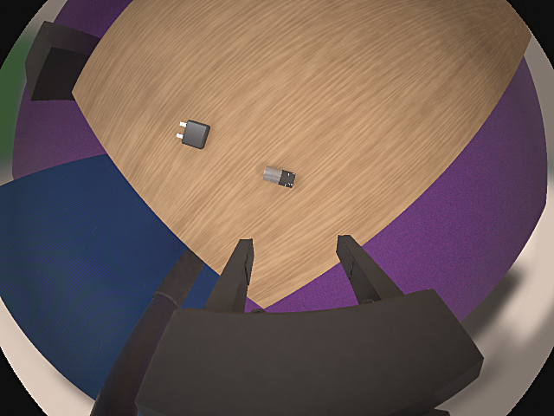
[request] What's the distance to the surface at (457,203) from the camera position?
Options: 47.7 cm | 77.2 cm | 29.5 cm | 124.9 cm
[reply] 124.9 cm
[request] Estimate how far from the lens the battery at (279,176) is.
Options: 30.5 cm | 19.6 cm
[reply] 30.5 cm
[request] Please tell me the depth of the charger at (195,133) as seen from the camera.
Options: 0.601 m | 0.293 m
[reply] 0.293 m
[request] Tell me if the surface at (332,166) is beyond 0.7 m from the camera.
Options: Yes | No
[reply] No
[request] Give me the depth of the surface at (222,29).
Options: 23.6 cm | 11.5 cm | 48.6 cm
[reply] 23.6 cm
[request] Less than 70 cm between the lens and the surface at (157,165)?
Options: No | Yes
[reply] Yes
